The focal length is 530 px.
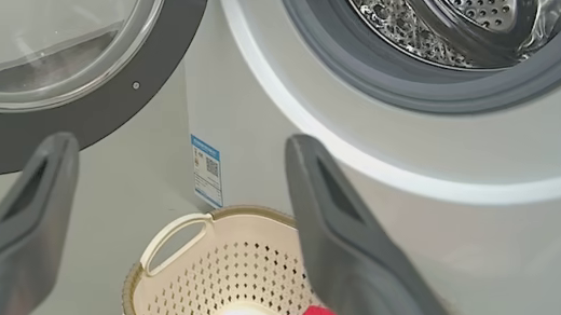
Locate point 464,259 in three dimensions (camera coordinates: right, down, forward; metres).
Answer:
(0.159, 0.090, 0.520)

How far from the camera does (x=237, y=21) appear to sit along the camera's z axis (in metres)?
0.598

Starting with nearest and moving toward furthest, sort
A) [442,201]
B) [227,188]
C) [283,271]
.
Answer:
[442,201], [283,271], [227,188]

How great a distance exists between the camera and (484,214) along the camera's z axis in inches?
19.21

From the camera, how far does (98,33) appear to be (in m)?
0.451

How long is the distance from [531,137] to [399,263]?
1.339 ft

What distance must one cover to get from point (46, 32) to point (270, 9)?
0.249 meters

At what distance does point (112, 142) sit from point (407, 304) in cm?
94.7

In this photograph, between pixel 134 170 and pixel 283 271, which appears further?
pixel 134 170

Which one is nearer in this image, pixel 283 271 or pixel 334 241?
pixel 334 241

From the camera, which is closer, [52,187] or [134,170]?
[52,187]

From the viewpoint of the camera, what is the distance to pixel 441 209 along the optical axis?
0.512 m

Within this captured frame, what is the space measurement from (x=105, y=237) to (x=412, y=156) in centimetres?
45.6

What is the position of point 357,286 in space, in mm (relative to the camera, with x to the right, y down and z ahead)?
(11, 20, 86)

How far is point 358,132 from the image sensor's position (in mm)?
560

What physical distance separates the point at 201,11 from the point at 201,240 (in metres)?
0.253

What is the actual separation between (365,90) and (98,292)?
0.420 meters

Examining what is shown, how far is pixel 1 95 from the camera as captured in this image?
40.0 centimetres

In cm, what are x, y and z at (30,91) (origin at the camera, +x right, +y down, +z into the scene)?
(-21.4, -5.8, 41.8)

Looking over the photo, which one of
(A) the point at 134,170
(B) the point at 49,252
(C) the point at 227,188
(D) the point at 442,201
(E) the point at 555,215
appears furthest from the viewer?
(A) the point at 134,170

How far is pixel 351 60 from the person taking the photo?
541mm

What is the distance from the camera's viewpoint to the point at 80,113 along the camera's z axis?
1.623ft

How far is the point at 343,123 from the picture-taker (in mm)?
568
